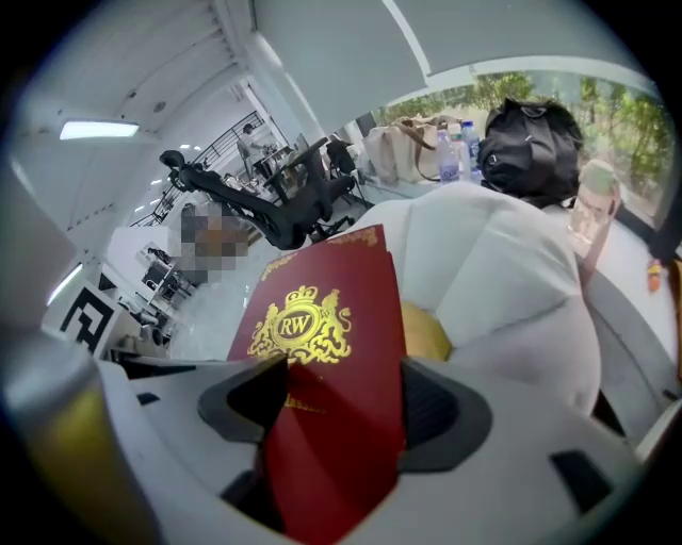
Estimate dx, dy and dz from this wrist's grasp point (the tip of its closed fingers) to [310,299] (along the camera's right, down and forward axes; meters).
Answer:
(-0.015, -0.036, 0.008)

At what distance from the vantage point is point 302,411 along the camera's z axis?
0.245 feet

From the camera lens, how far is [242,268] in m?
1.983

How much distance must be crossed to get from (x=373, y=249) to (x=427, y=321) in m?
0.381

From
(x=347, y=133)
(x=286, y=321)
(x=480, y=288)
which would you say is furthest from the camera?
(x=347, y=133)

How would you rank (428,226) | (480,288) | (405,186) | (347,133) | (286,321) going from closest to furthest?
1. (286,321)
2. (480,288)
3. (428,226)
4. (405,186)
5. (347,133)

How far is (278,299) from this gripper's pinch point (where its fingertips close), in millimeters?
59

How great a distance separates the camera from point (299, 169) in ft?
5.447

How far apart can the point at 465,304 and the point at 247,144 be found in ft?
12.766

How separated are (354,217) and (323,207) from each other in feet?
2.249

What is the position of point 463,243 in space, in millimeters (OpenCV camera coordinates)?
(288, -78, 324)

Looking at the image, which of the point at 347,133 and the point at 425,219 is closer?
the point at 425,219

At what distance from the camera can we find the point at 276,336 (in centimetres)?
10.9

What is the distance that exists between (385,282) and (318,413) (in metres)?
0.087

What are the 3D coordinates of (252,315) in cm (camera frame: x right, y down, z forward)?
(-7.9, 3.5, 12.9)

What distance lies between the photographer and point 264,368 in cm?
6.5

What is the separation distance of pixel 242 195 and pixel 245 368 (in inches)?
30.77

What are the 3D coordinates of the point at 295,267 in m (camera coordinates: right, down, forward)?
(-0.040, -0.007, 0.139)

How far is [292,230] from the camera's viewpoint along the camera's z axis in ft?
2.541

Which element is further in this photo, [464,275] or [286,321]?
[464,275]

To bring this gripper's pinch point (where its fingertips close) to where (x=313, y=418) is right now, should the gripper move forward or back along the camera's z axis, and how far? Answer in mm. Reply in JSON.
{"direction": "back", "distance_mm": 37}

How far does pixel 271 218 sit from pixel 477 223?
0.797 m

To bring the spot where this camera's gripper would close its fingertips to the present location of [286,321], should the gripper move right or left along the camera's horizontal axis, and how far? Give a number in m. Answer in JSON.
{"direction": "left", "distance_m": 0.034}

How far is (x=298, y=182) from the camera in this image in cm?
168.1

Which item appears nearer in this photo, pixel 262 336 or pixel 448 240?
pixel 262 336

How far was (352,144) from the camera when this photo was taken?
3.317 feet

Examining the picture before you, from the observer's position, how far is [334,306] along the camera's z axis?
105 millimetres
